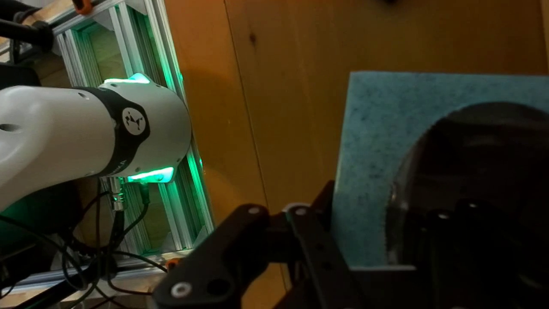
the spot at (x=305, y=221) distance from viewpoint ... 116 millimeters.
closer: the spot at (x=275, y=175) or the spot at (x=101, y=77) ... The spot at (x=275, y=175).
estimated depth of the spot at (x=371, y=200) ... 180 millimeters.
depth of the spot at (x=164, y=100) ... 480 millimeters.
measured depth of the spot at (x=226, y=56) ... 386 millimeters.
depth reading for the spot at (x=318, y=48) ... 353 millimeters.
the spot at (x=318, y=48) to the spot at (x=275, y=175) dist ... 158 millimeters.
